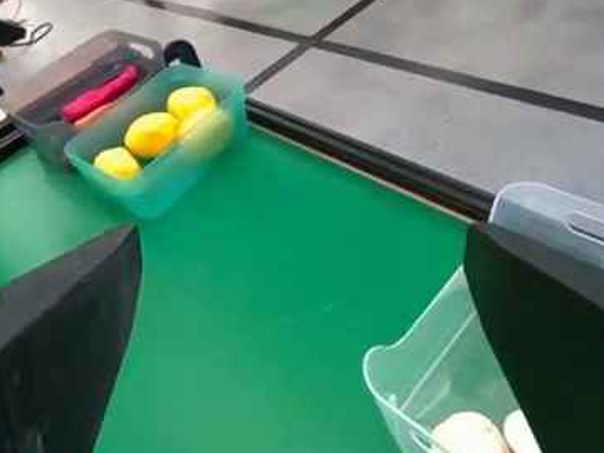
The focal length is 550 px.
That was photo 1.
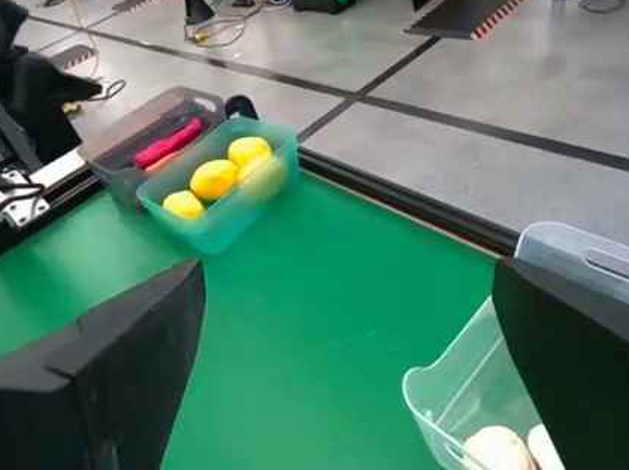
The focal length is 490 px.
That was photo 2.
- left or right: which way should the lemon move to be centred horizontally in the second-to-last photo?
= right
